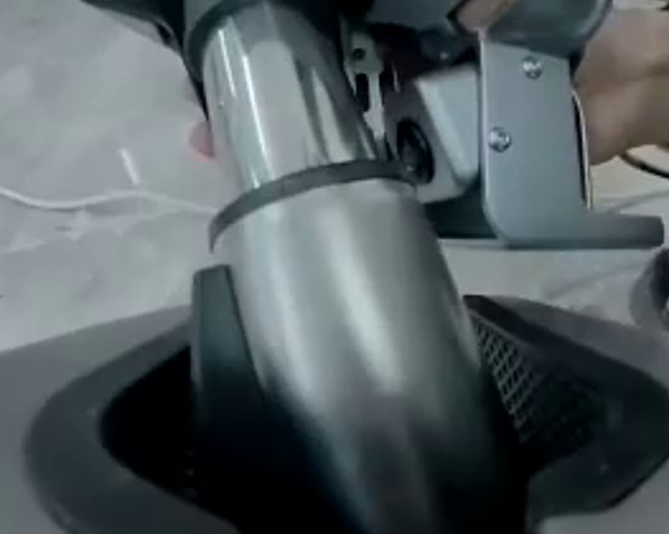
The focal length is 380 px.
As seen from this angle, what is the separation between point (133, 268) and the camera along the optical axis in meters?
0.30

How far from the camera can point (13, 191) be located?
344mm

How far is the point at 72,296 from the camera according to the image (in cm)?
28.8

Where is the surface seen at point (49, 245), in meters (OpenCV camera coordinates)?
(-0.253, -0.002, 0.311)

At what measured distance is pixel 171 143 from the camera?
1.270 ft

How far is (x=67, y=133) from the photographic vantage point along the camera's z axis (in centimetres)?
40.0

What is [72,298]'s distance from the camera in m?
0.29

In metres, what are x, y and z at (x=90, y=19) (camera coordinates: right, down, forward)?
(-0.538, -0.477, 0.618)

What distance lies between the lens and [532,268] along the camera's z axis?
30.0cm

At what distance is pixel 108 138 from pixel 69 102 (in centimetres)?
12.9

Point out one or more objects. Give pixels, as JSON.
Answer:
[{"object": "wand", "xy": [301, 161]}]

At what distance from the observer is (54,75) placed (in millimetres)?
485

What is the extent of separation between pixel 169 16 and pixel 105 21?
2.449 ft
